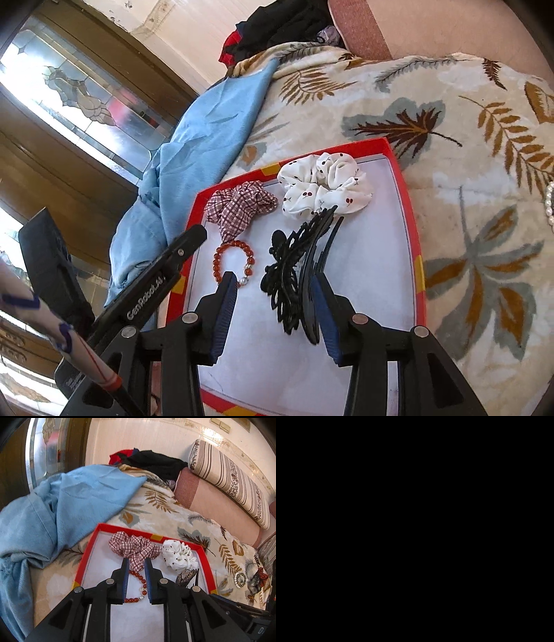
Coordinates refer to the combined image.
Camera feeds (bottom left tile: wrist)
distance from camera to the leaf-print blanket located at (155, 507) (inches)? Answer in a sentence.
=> The leaf-print blanket located at (155, 507) has a depth from the camera of 14.5 in.
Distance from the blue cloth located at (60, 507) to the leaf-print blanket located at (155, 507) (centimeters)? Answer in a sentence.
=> The Euclidean distance from the leaf-print blanket located at (155, 507) to the blue cloth located at (60, 507) measures 30.1 cm.
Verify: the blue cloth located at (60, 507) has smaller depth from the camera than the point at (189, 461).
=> Yes.
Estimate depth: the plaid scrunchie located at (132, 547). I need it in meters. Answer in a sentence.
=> The estimated depth of the plaid scrunchie located at (132, 547) from the camera is 0.173 m.
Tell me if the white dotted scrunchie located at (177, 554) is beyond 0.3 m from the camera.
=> No.
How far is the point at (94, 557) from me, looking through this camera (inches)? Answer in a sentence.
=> Looking through the camera, the point at (94, 557) is about 7.0 in away.
